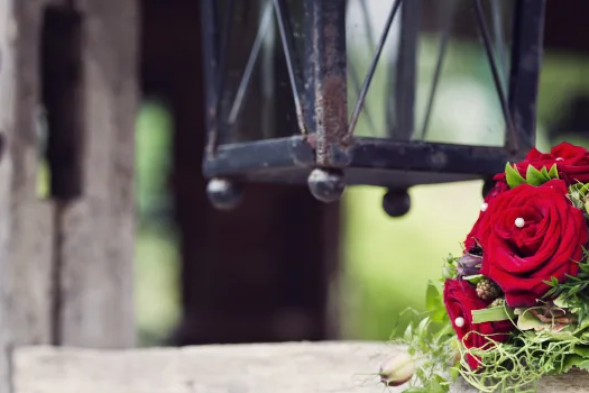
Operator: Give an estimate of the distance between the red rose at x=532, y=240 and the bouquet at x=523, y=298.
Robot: 3.5 cm
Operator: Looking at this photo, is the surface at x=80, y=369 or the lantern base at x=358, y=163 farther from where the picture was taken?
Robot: the surface at x=80, y=369
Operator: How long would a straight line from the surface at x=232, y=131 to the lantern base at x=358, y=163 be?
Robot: 11.9 cm
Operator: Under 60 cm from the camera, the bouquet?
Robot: no
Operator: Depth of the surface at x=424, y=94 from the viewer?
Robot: 110.9 cm
